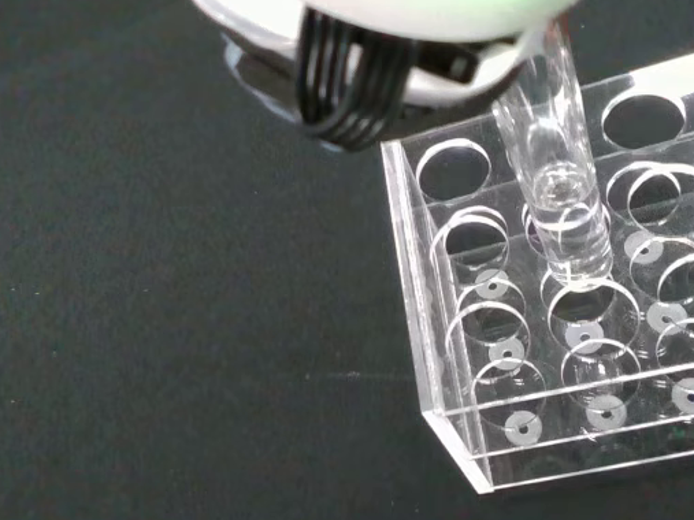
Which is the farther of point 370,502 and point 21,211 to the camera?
point 21,211

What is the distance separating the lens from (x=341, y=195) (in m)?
0.313

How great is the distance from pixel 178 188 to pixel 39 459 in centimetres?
11.6

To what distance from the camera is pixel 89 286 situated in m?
0.331

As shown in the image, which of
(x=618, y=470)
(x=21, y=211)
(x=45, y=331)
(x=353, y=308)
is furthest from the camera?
(x=21, y=211)

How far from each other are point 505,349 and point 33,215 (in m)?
0.216

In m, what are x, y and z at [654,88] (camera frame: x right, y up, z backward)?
(0.079, 0.044, -0.216)

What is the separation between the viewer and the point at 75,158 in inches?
14.43

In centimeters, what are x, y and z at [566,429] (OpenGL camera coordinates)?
(6.3, -4.9, -24.3)

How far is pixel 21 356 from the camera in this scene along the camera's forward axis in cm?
32.6

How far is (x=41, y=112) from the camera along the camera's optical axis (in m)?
0.387

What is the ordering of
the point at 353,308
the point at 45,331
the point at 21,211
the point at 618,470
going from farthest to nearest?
the point at 21,211 → the point at 45,331 → the point at 353,308 → the point at 618,470

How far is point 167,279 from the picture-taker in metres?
0.321

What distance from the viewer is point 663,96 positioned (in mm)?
220

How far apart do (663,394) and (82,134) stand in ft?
0.862

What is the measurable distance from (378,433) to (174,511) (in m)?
0.073

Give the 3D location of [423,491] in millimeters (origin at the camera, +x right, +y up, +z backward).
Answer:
(23, -71, -253)

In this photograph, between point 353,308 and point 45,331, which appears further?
point 45,331

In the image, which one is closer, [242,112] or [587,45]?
[587,45]

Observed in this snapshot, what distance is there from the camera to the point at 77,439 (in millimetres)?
301

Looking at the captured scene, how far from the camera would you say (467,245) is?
27.6 cm

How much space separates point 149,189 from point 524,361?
177mm

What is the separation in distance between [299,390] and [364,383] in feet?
0.076
